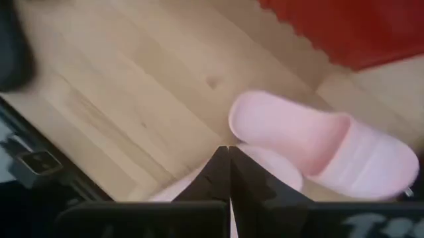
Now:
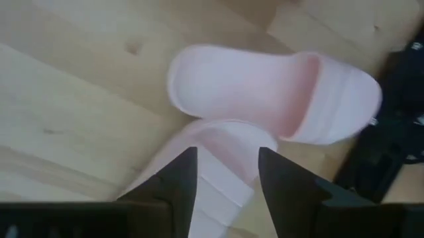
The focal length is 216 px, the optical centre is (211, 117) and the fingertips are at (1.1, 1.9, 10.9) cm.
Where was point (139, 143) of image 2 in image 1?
[196, 149]
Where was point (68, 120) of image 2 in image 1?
[156, 120]
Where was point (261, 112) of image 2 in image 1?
[296, 152]
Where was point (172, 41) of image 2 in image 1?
[240, 84]
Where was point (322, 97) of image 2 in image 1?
[349, 151]
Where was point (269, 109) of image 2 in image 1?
[301, 151]
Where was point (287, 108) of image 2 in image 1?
[318, 153]
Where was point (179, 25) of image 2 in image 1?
[248, 73]
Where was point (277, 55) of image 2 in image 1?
[317, 110]
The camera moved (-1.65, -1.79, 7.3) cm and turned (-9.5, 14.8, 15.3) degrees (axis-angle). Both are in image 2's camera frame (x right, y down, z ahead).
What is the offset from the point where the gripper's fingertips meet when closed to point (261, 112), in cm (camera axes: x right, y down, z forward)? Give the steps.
Same point in image 1: (296, 152)
Lens distortion: small
With the camera's turn undone = (296, 152) rotated by (9.5, -14.8, -15.3) degrees = (238, 100)
Parallax in x = 238 − 261 = -23 px
Pixels from centre = 238 − 211 = 27 px
Depth = (focal length × move right − pixels from centre × move ahead) ÷ parallax = (216 × (-1.65) − 27 × 7.3) ÷ (-23) = (-356.4 − 197.1) ÷ (-23) = -553.5 ÷ (-23) = 24.1 cm
Right of the camera = (x − centre x) × depth ÷ focal length = (261 − 211) × 24.1 ÷ 216 = 5.6 cm
Down from the camera = (y − centre y) × depth ÷ focal length = (112 − 117) × 24.1 ÷ 216 = -0.6 cm
Offset = (right, down, depth) − fingertips = (5.6, -0.6, 24.1) − (1.1, 1.9, 10.9) = (4.5, -2.5, 13.2) cm
Is that point where the fingertips would close? no
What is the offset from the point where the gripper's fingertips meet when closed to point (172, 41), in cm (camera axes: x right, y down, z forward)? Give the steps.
Same point in image 1: (240, 84)
Lens distortion: small
With the camera's turn undone = (240, 84) rotated by (9.5, -14.8, -15.3) degrees = (169, 47)
Parallax in y = 47 − 41 = 6 px, too small to triangulate
Depth by eye ≈ 23.1 cm
Right of the camera = (x − centre x) × depth ÷ focal length = (172 − 211) × 23.1 ÷ 216 = -4.2 cm
Down from the camera = (y − centre y) × depth ÷ focal length = (41 − 117) × 23.1 ÷ 216 = -8.1 cm
Offset = (right, down, depth) − fingertips = (-4.2, -8.1, 23.1) − (1.1, 1.9, 10.9) = (-5.3, -10.0, 12.2) cm
Is that point where the fingertips would close? no
